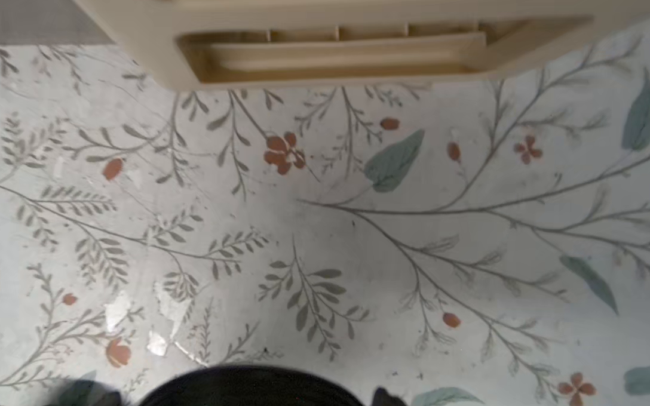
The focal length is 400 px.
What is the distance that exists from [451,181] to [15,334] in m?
0.213

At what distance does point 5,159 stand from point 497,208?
0.229 metres

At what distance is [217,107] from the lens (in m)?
0.179

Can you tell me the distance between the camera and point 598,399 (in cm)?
21.0

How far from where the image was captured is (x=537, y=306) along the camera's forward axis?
0.672ft

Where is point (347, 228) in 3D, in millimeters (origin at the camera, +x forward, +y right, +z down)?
(190, 8, 11)

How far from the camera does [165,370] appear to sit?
17.8 cm

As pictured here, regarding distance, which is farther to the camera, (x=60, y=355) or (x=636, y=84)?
(x=636, y=84)

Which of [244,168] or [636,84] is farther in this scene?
[636,84]

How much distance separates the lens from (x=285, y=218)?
0.185 m

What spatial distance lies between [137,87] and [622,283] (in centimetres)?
23.6

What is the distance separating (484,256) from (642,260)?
70 mm

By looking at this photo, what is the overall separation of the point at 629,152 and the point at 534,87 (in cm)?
5.0

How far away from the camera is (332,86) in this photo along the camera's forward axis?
0.596ft

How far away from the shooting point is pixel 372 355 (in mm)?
193

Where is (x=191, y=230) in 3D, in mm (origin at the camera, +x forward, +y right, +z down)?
(178, -63, 12)

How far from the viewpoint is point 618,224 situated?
0.209 m

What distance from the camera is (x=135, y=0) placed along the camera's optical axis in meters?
0.077

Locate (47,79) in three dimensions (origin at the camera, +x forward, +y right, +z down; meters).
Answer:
(0.165, -0.129, -0.054)

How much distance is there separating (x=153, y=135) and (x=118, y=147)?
0.057 ft
